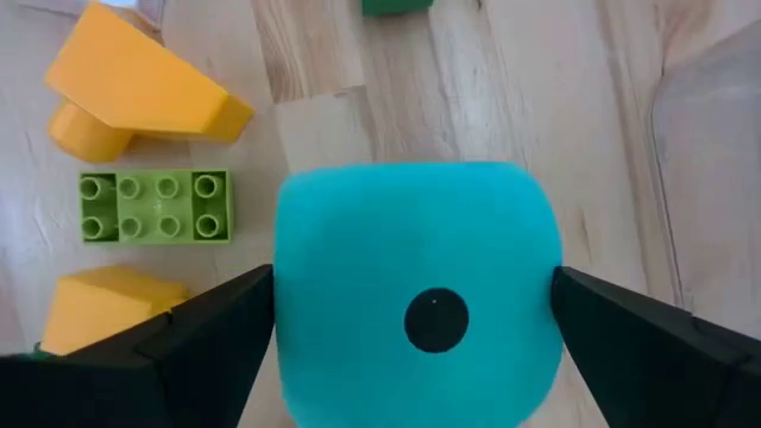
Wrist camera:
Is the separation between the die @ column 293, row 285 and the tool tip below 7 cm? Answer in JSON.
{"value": true}

